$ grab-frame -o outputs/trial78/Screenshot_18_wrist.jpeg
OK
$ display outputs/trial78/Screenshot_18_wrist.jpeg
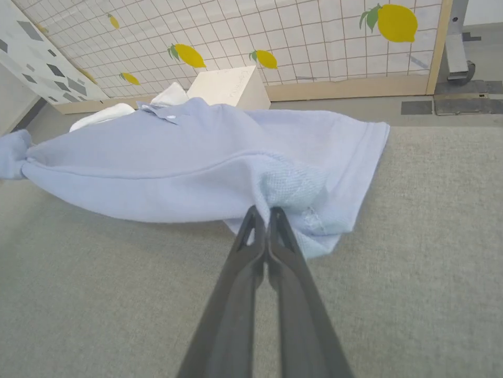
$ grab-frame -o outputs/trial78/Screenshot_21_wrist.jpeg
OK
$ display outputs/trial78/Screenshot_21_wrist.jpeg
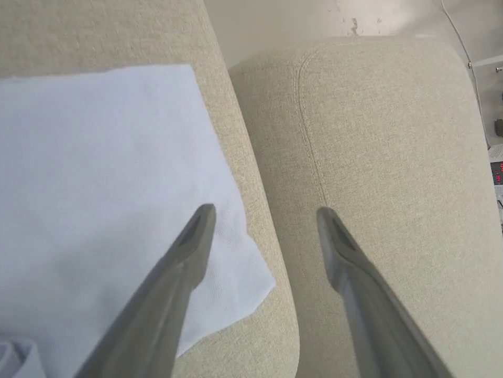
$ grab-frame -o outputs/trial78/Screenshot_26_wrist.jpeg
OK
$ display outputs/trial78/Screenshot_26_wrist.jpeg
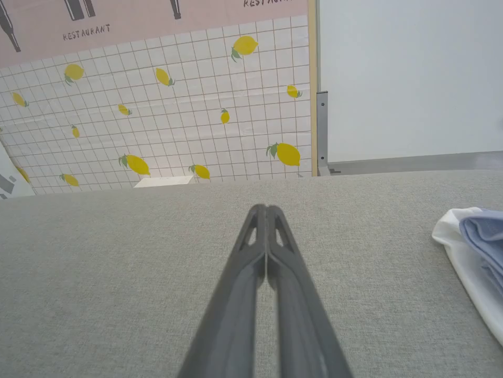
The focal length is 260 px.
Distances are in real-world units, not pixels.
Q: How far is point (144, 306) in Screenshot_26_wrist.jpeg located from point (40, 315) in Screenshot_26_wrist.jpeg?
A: 10.3 cm
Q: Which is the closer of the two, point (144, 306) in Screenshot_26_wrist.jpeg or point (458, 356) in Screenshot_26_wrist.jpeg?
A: point (458, 356) in Screenshot_26_wrist.jpeg
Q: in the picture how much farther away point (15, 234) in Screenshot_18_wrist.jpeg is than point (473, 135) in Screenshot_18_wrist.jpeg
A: 14.7 cm
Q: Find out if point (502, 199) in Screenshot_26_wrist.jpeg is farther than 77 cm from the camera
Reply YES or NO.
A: NO
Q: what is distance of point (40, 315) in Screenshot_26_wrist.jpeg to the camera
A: 23.8 cm
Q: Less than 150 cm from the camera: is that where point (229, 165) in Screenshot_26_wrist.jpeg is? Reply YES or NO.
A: YES
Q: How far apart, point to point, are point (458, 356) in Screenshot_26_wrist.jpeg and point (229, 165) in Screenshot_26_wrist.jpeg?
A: 86.1 cm
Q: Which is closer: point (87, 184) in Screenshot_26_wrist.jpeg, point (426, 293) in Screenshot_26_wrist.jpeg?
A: point (426, 293) in Screenshot_26_wrist.jpeg
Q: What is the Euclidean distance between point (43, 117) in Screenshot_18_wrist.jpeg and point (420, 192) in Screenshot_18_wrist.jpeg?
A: 213.1 cm
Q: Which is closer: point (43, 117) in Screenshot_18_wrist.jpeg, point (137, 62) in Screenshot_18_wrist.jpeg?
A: point (137, 62) in Screenshot_18_wrist.jpeg
